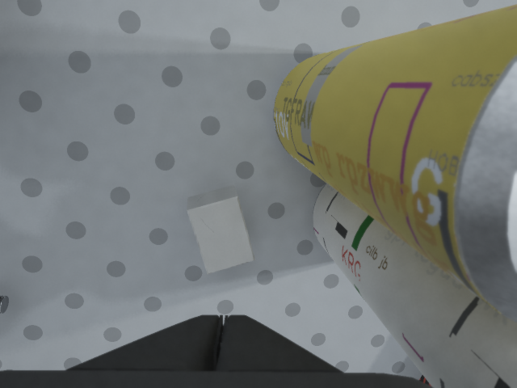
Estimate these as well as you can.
How far does the hand need to go straight ahead to be even with the block (centimeters)? Leave out the unit.
Answer:
4.6
What is the lateral distance, with direction, from the gripper tips to the block (centimeters)?
Answer:
left 0.5
How far does the hand have to reach forward to get level with pixel (274, 112) (centimeters)? Leave out the unit.
Answer:
6.1
How far does the TCP still need to travel forward to reach the level of pixel (10, 41) (centimeters)? Leave out the unit.
Answer:
4.8
Q: how far are the fingertips from the can located at (418, 301) (centimeters)? Leave out the unit.
Answer:
6.1
Is the can located at (421, 141) less than 20 cm from the gripper's fingertips? (yes/no)
Answer:
Yes.
